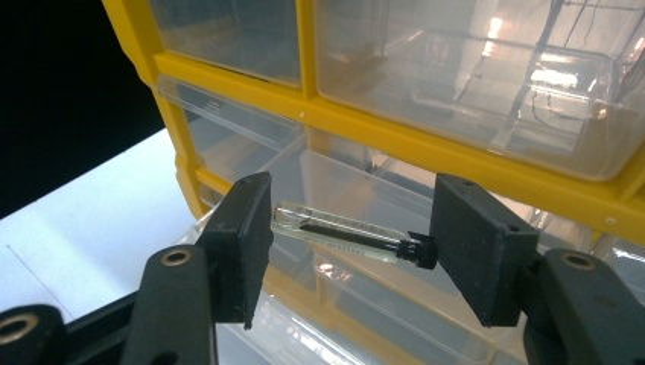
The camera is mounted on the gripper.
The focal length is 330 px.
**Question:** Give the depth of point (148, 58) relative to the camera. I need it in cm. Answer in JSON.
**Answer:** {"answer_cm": 20.7}

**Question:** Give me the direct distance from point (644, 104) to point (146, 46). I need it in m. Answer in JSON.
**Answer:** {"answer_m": 0.235}

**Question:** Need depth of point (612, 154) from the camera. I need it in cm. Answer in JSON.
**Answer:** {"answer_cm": 10.0}

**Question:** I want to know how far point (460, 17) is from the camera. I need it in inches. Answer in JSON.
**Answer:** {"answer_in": 4.2}

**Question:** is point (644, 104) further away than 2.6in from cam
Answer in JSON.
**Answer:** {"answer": true}

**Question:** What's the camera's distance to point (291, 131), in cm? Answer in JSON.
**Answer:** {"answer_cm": 16.7}

